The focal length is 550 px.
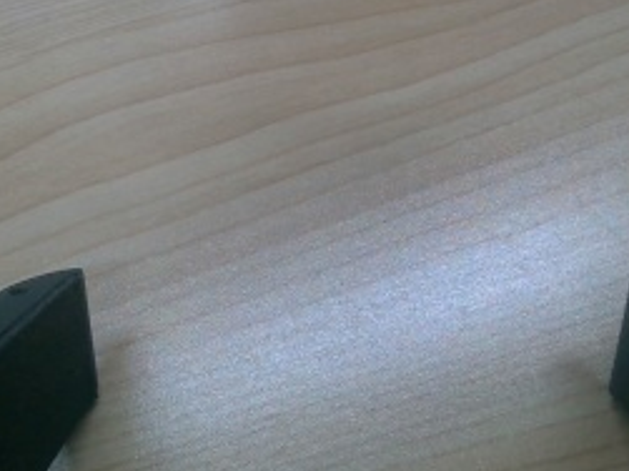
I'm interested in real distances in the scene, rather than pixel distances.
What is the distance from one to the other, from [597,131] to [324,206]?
0.219 feet

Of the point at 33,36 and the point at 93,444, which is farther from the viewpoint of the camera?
the point at 33,36

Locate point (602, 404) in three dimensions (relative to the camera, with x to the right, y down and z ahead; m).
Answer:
(0.053, 0.031, 0.098)

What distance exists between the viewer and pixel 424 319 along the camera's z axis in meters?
0.105

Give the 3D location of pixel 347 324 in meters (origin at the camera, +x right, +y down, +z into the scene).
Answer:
(0.006, 0.017, 0.105)

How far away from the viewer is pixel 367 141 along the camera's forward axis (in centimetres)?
12.5

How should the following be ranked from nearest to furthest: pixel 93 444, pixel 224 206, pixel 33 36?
pixel 93 444 → pixel 224 206 → pixel 33 36

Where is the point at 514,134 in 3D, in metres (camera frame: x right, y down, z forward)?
(0.046, -0.023, 0.127)

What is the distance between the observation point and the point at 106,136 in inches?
4.91

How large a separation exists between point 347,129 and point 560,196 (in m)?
0.049

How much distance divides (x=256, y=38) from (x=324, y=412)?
0.309 ft

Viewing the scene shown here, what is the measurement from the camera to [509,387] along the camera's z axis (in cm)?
9.9

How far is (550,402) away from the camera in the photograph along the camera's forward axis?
98mm

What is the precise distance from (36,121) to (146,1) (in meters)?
0.046

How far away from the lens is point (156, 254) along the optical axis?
0.364 feet

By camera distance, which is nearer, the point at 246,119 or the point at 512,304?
the point at 512,304

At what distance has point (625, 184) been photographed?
121 mm

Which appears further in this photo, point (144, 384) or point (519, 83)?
point (519, 83)

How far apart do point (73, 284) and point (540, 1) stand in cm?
13.7

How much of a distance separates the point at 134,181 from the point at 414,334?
68 mm

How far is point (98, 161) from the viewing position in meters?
0.121

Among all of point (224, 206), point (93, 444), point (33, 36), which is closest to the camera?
point (93, 444)

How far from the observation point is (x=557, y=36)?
0.465 feet
